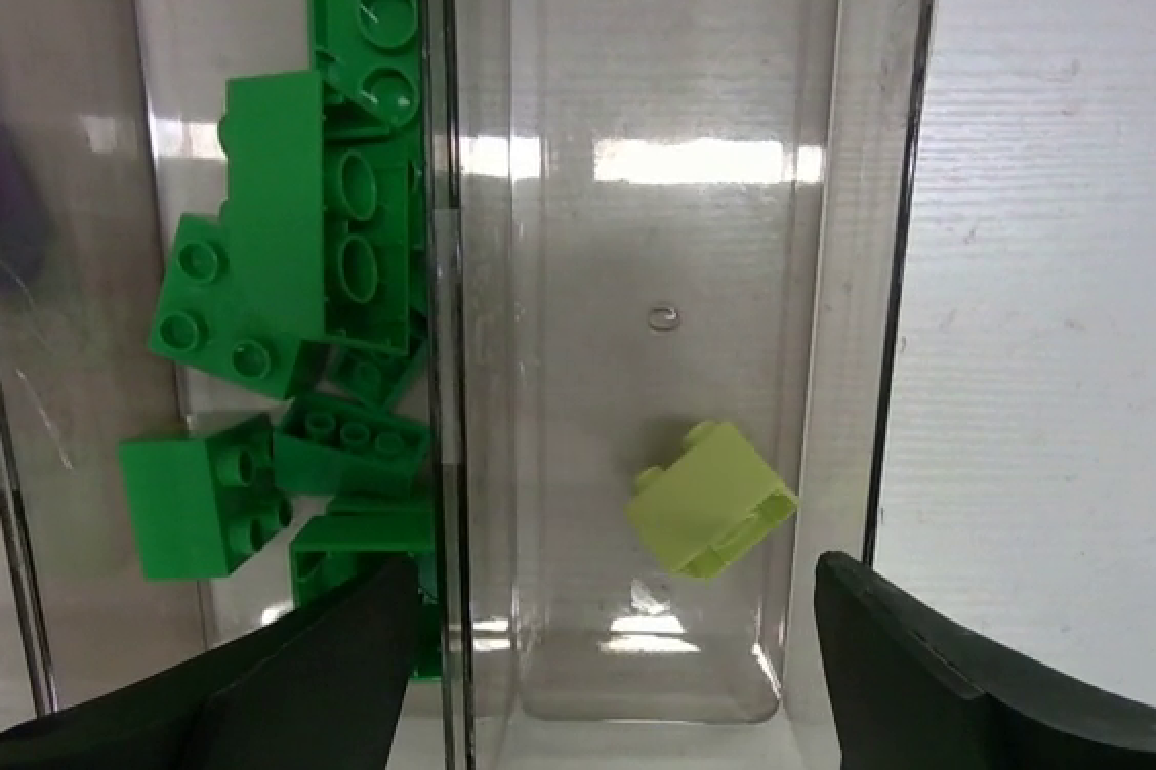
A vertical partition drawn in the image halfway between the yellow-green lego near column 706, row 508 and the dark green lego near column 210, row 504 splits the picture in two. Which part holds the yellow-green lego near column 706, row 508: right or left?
right
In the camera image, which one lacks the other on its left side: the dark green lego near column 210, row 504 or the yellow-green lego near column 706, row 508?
the dark green lego
